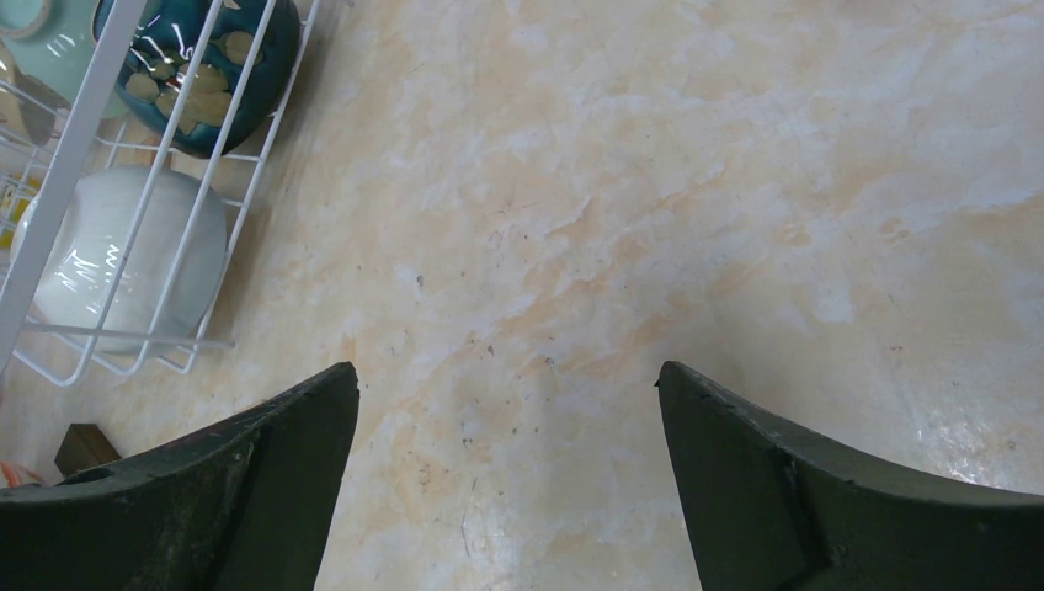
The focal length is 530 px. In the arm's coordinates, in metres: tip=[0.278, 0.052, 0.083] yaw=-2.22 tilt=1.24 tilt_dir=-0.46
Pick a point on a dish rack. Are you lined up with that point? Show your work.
Dish rack: at (89, 136)
Spot straight below the gripper: (600, 402)
Error right in the image ≈ -0.184 m
Error up in the image ≈ 0.112 m
Image right, in the arm's axes = (cos(yaw), sin(yaw)) = (cos(-2.22), sin(-2.22)) = (-0.605, -0.797)
Image up, in the arm's axes = (-sin(yaw), cos(yaw)) = (0.797, -0.605)
Move = error right × image right + error up × image up = -0.184 × (-0.605, -0.797) + 0.112 × (0.797, -0.605) = (0.201, 0.079) m
Goal = tip + move = (0.278, 0.052) + (0.201, 0.079) = (0.479, 0.131) m
Distance to move = √(0.201² + 0.079²) = 0.216 m
Lined up (within 0.02 m)? 0.216 ≥ 0.02, so no
